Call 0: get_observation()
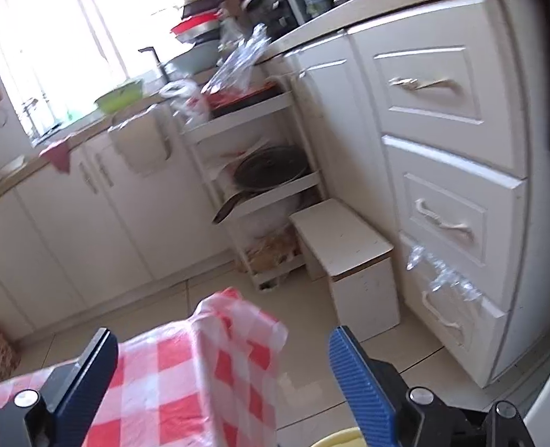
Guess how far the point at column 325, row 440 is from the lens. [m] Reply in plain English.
The estimated depth of the point at column 325, row 440 from the camera is 0.375 m.

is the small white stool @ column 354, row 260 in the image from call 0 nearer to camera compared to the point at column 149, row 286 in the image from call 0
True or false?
true

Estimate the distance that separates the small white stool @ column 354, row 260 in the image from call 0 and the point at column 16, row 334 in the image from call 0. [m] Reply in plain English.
Taking depth into account, the small white stool @ column 354, row 260 in the image from call 0 and the point at column 16, row 334 in the image from call 0 are 1.627 m apart.

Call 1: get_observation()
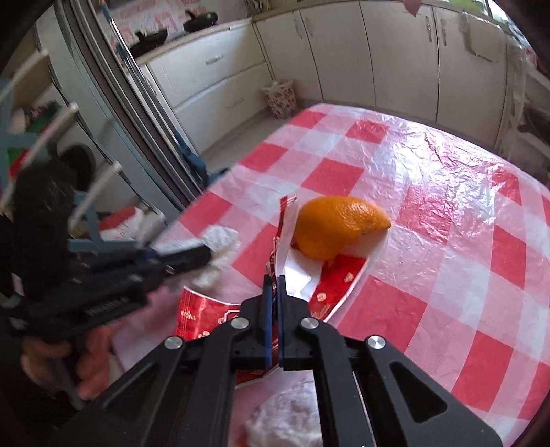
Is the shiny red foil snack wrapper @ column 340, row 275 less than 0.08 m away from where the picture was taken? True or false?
false

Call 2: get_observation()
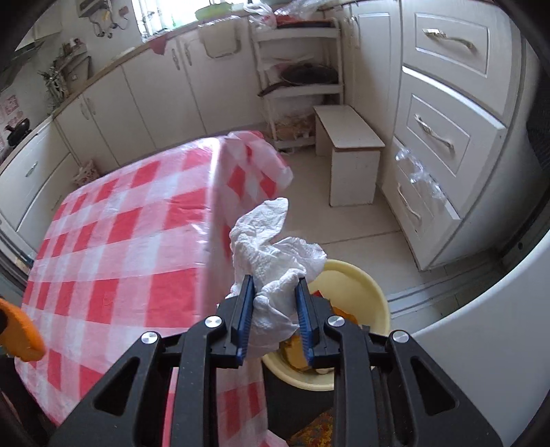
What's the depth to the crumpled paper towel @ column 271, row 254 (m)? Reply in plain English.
The crumpled paper towel @ column 271, row 254 has a depth from the camera of 0.129 m.

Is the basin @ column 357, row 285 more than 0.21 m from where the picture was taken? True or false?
true

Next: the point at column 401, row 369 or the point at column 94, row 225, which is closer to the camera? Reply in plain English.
Of the point at column 401, row 369 and the point at column 94, row 225, nearest the camera position is the point at column 401, row 369.

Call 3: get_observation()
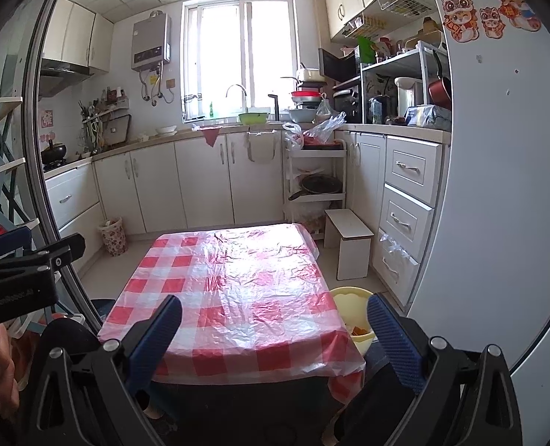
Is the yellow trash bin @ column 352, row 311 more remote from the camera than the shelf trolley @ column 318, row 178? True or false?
false

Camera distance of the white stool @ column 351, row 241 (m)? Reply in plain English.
The white stool @ column 351, row 241 appears at a camera distance of 1.056 m.

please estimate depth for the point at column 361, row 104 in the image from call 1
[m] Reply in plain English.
The camera's distance to the point at column 361, row 104 in the image from call 1 comes out to 1.021 m.

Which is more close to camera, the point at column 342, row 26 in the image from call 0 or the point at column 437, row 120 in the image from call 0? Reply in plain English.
Comparing the point at column 342, row 26 in the image from call 0 with the point at column 437, row 120 in the image from call 0, the nearer to the camera is the point at column 437, row 120 in the image from call 0.

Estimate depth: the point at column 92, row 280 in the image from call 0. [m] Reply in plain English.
The depth of the point at column 92, row 280 in the image from call 0 is 1.228 m.

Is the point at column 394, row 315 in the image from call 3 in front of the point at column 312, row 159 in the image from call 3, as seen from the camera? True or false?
true

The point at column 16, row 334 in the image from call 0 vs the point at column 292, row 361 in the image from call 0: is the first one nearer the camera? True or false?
false

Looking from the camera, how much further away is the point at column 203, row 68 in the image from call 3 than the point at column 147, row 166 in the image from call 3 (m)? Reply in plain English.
Behind the point at column 147, row 166 in the image from call 3, at a greater camera distance, sits the point at column 203, row 68 in the image from call 3, by 0.277 m.

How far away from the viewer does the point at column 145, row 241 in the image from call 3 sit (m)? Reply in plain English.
The camera sees the point at column 145, row 241 in the image from call 3 at a depth of 1.625 m.

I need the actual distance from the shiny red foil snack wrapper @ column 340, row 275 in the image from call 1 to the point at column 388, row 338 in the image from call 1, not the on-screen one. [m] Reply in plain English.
The actual distance between the shiny red foil snack wrapper @ column 340, row 275 in the image from call 1 and the point at column 388, row 338 in the image from call 1 is close to 0.061 m.

